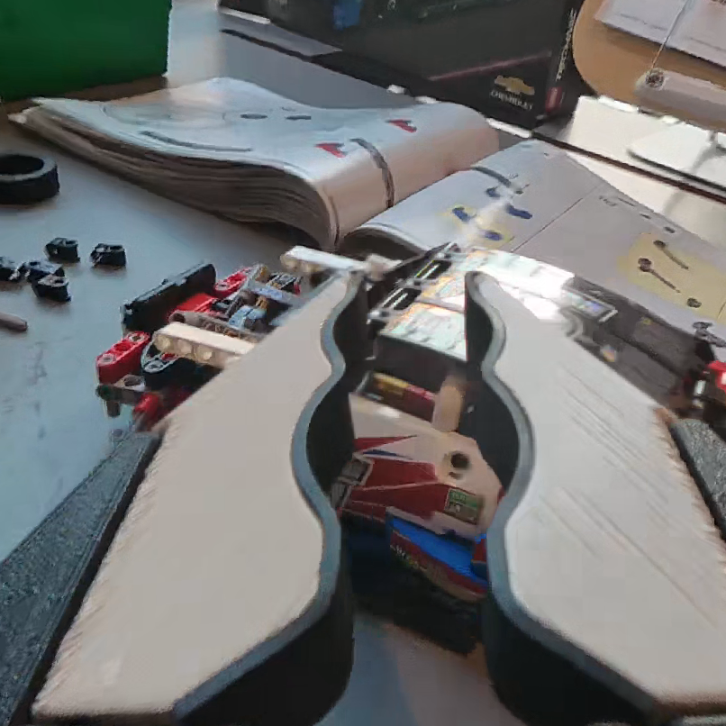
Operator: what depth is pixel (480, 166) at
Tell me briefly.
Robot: That's 0.44 meters.
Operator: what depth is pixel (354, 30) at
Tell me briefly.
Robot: That's 0.75 meters.
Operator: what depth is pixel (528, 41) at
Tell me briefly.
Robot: That's 0.61 meters.
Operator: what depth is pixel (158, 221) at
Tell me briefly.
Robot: That's 0.40 meters.
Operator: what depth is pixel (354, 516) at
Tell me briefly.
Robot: That's 0.21 meters.
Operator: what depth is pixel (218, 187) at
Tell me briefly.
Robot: That's 0.40 meters.
